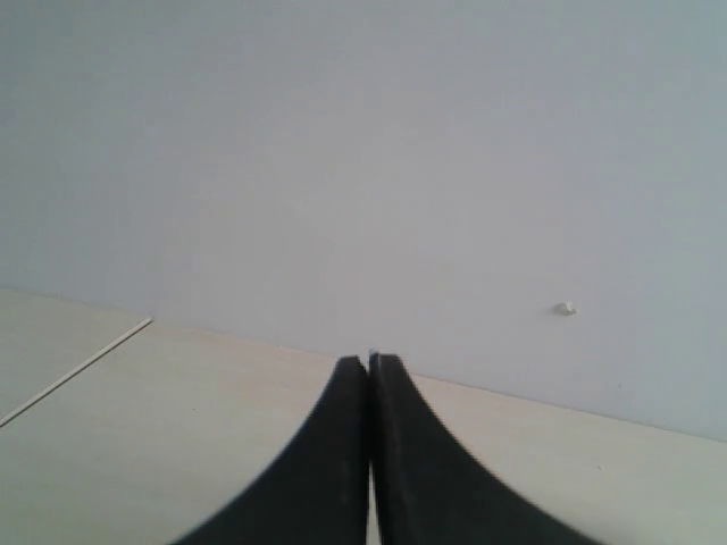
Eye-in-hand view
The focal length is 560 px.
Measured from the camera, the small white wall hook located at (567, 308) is 0.667m away.
